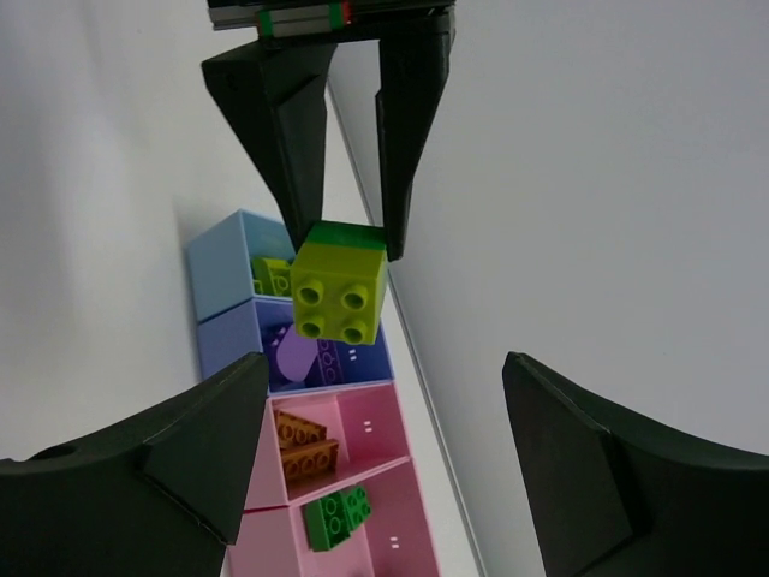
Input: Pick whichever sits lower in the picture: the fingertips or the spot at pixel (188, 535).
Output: the spot at pixel (188, 535)
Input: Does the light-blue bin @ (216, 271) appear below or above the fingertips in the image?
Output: above
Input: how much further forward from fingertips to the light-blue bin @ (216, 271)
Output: roughly 7.2 inches
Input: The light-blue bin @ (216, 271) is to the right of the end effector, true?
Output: no
